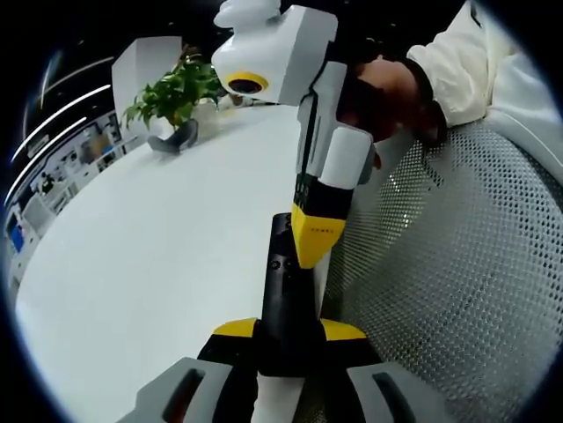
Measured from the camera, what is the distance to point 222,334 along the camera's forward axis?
8.1 cm

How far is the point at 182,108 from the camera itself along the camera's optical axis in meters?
0.419

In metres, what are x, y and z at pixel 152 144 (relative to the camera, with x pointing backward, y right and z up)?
(-0.378, -0.390, 0.230)

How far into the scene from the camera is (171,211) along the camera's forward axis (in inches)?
9.03

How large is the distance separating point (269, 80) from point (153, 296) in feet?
0.659

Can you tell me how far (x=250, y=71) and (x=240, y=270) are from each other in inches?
6.04

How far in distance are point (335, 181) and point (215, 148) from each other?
1.450 ft

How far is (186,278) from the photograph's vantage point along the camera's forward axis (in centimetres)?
15.0

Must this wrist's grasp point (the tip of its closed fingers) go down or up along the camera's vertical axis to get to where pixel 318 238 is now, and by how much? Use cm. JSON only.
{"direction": "up", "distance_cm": 4.3}

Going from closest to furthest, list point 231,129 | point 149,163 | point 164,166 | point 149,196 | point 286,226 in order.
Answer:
point 286,226
point 149,196
point 164,166
point 149,163
point 231,129

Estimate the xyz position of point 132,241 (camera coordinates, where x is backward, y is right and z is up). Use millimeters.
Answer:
(-187, -219, -20)

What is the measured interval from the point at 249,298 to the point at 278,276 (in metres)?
0.036

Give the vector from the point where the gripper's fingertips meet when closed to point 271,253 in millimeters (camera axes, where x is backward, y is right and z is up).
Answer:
(-22, -13, 29)

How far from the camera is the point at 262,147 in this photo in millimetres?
401

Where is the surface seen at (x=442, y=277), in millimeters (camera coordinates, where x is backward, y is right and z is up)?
(-77, 86, -29)

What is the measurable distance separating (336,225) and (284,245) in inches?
2.19

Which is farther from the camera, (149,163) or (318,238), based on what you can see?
(149,163)

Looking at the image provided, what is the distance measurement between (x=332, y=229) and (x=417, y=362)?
95 millimetres

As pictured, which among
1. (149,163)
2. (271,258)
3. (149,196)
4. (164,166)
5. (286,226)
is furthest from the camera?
(149,163)

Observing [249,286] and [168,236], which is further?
[168,236]

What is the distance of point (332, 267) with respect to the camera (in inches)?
6.32

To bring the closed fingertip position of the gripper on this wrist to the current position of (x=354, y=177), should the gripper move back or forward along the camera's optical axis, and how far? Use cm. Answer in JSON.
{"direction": "back", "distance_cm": 4.0}

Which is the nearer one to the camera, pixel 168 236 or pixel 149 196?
pixel 168 236

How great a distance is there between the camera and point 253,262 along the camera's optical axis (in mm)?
166

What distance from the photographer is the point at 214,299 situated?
5.39 inches

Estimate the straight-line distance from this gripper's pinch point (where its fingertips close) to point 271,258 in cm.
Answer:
3.3

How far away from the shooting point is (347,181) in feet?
0.280
